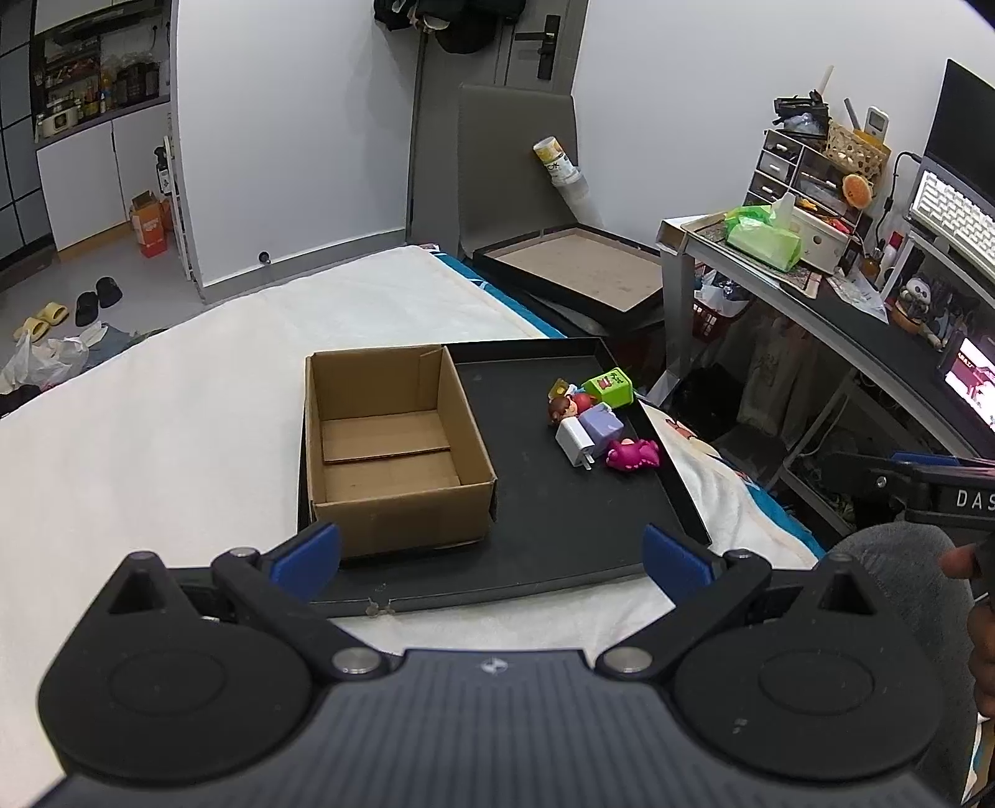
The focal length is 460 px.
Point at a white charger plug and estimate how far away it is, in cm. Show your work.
Pixel: (573, 443)
Edges: (561, 420), (591, 467)
Apparent size = sqrt((591 - 561)^2 + (467 - 420)^2) = 56 px
Real size ≈ 6.4 cm
Distance from the camera = focal length * real size / apparent size = 460 * 6.4 / 56 = 52.6 cm
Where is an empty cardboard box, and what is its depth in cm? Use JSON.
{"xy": [392, 442], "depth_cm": 51.1}
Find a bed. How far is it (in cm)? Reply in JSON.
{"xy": [186, 404], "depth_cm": 53.2}
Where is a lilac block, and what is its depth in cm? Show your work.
Pixel: (601, 426)
Edges: (589, 409), (610, 442)
Apparent size = sqrt((610 - 589)^2 + (442 - 409)^2) = 39 px
Real size ≈ 4.7 cm
Distance from the camera = focal length * real size / apparent size = 460 * 4.7 / 39 = 55.4 cm
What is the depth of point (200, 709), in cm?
4.2
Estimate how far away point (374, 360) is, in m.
0.482
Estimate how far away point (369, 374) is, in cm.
49.0
